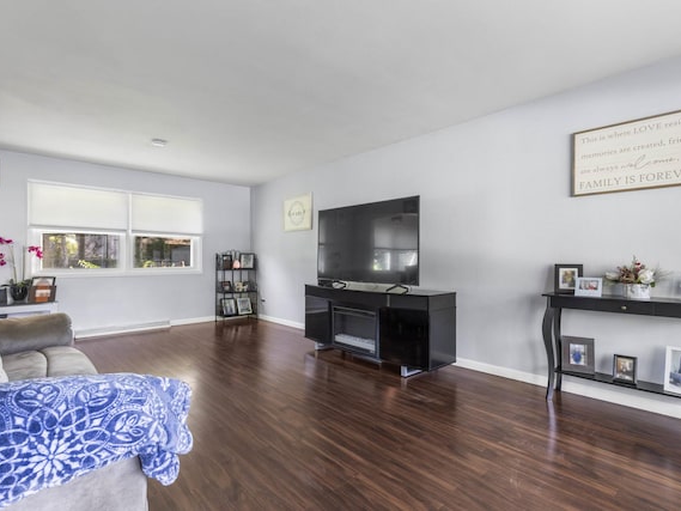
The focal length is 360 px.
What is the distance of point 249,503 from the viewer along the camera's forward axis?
1602 millimetres

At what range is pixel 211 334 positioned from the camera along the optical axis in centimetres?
510

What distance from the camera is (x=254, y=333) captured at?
5172mm

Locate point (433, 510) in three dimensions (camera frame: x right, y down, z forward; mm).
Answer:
(399, 1085, 1528)

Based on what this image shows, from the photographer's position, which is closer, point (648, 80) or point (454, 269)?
point (648, 80)

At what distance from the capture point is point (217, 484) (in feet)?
5.72

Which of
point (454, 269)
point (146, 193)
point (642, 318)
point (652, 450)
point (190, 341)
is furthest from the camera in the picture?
point (146, 193)

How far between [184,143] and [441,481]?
4076 mm

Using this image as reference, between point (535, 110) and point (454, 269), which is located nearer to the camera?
point (535, 110)

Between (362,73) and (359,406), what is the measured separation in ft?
7.90

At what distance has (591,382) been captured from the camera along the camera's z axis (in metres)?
2.70

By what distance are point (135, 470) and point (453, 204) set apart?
3.27m

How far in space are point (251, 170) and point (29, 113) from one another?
2.55 m

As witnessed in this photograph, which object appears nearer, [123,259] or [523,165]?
[523,165]

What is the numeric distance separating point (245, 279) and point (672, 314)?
5.82m

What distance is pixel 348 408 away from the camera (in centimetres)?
258

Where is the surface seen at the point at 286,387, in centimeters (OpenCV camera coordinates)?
(-44, 109, 303)

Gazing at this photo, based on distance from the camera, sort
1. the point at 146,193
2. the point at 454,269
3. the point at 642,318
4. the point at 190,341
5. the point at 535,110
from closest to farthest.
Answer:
the point at 642,318
the point at 535,110
the point at 454,269
the point at 190,341
the point at 146,193

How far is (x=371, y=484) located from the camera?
1.71 metres

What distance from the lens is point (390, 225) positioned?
11.7ft

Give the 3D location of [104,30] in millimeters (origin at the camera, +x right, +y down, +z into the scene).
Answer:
(-1369, -1310, 2155)

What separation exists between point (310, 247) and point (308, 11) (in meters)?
3.55

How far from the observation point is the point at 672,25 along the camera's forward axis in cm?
202
